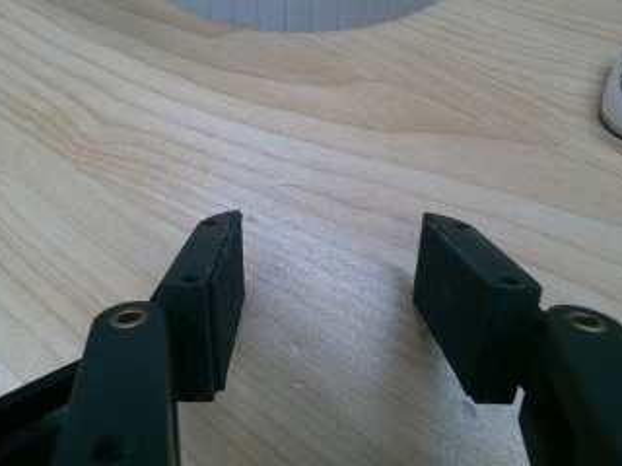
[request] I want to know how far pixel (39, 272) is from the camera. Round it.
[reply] 11 centimeters
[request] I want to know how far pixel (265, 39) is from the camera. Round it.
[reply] 16 centimeters
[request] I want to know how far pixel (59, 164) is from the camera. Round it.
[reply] 13 centimeters
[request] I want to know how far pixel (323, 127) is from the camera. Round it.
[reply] 14 centimeters
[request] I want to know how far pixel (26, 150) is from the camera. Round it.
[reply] 13 centimeters
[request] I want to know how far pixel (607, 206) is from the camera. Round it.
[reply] 13 centimeters
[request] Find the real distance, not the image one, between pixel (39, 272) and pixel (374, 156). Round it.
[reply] 10 centimeters
